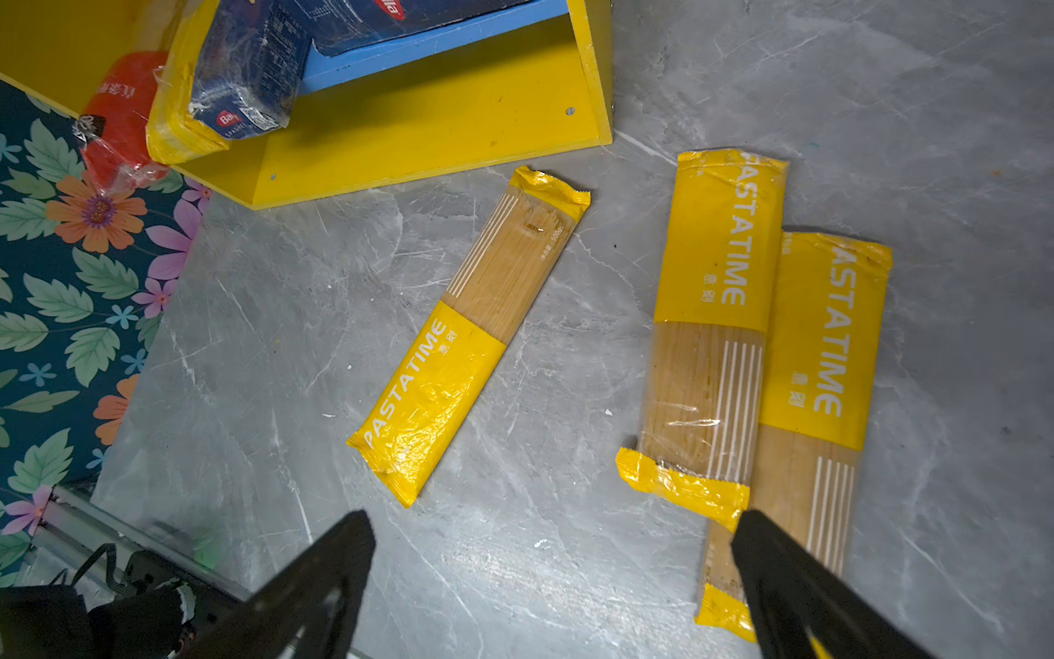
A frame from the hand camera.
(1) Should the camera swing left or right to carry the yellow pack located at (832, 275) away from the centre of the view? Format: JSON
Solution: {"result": "left"}
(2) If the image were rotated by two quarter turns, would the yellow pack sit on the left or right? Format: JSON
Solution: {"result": "left"}
